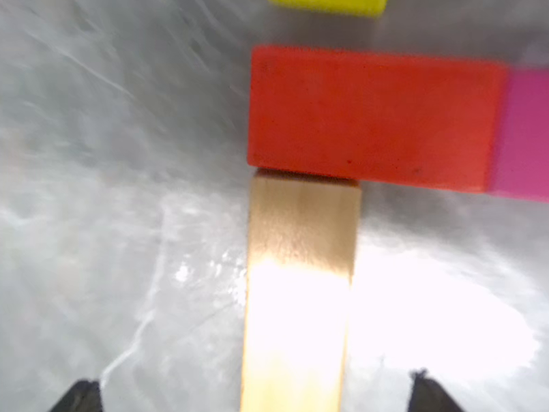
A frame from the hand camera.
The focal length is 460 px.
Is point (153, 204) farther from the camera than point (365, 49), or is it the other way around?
point (153, 204)
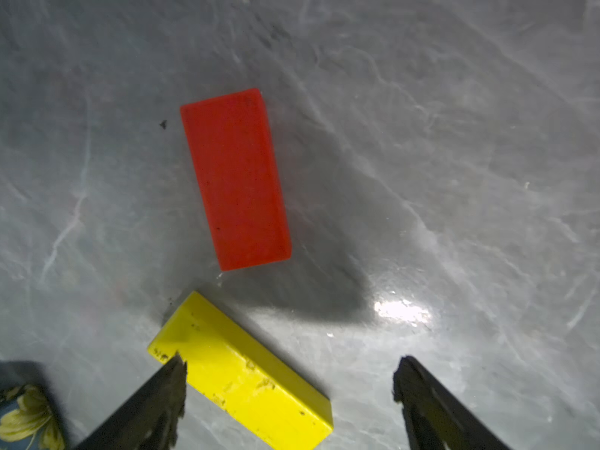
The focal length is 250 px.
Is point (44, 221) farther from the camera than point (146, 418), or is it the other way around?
point (44, 221)
